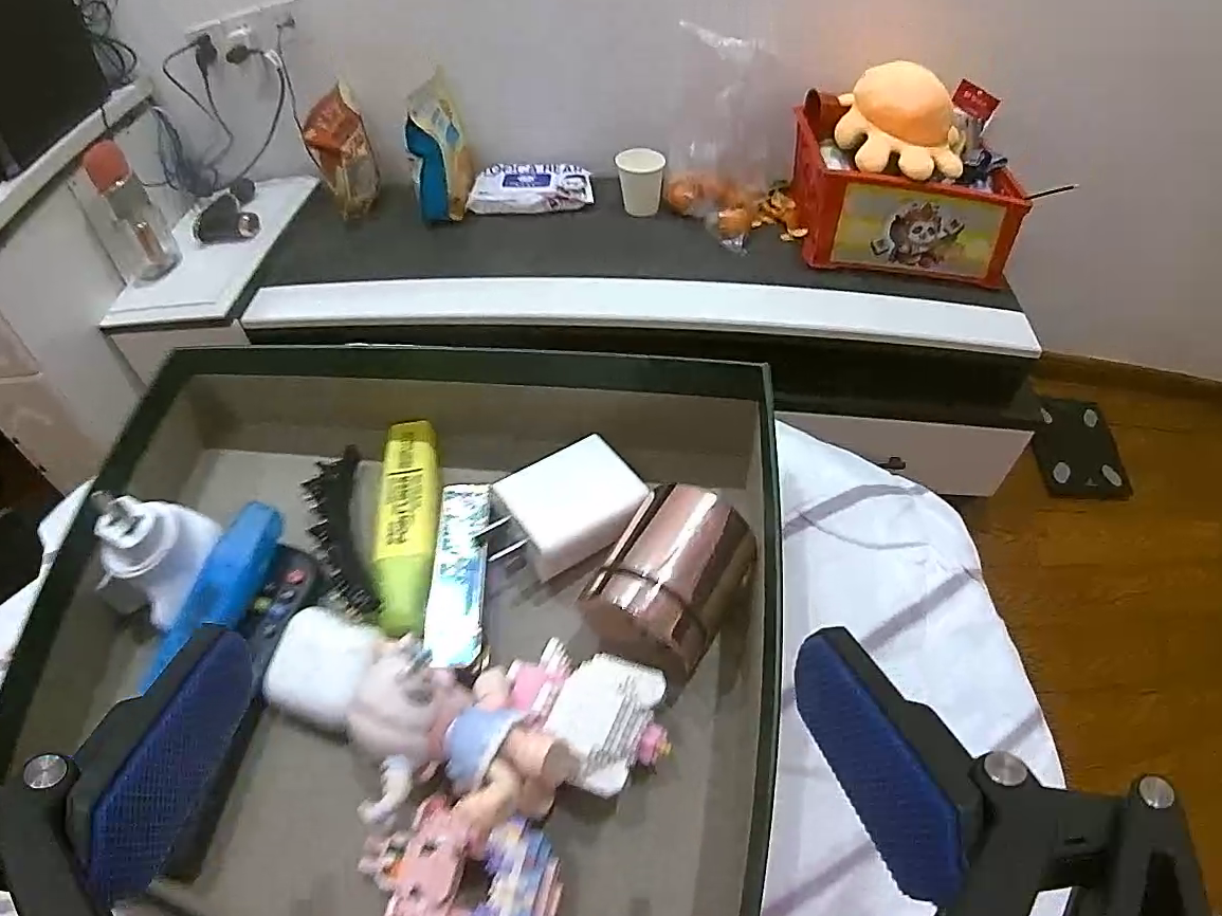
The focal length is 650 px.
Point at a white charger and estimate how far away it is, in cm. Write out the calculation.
Location: (575, 498)
Opposite edges: (519, 532), (633, 471)
Apparent size = √((633 - 519)² + (532 - 471)²) = 129 px
Physical size ≈ 5.1 cm
Depth = focal length · physical size / apparent size = 650 · 5.1 / 129 = 25.7 cm
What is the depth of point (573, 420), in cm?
27.4
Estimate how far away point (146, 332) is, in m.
0.937
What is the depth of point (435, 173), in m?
0.914
